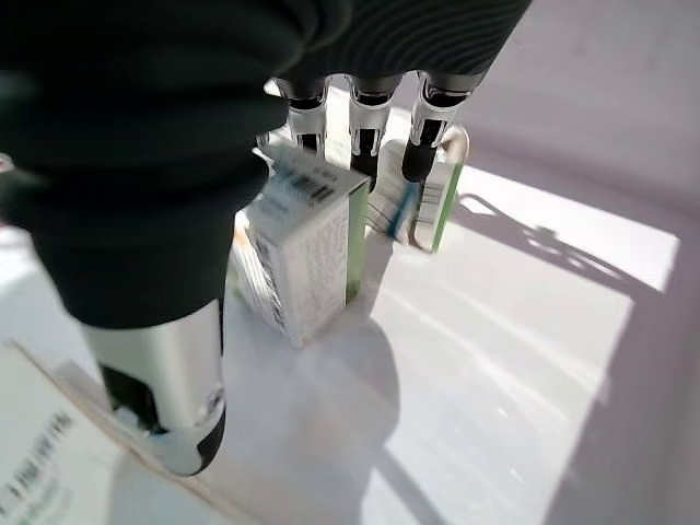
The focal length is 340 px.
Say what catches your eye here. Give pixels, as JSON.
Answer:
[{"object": "medicine box", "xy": [301, 246]}]

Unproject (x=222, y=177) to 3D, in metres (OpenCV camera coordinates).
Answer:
(-0.021, -0.015, 0.057)

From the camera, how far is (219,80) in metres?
0.049

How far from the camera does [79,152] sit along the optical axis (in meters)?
0.044

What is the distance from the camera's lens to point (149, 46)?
41mm

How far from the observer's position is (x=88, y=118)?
0.043 meters

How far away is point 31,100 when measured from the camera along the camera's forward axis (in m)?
0.041

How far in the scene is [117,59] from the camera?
1.62 inches

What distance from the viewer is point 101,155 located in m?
0.045

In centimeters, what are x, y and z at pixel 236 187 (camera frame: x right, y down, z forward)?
(-1.9, -1.4, 5.8)

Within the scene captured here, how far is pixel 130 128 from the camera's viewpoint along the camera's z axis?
4.5 centimetres
